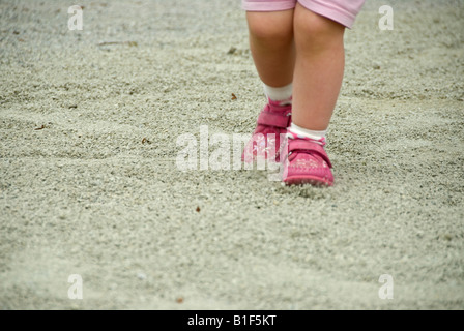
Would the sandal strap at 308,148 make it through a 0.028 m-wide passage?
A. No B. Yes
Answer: B
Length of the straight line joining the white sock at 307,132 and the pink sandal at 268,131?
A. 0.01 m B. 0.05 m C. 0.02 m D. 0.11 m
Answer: D
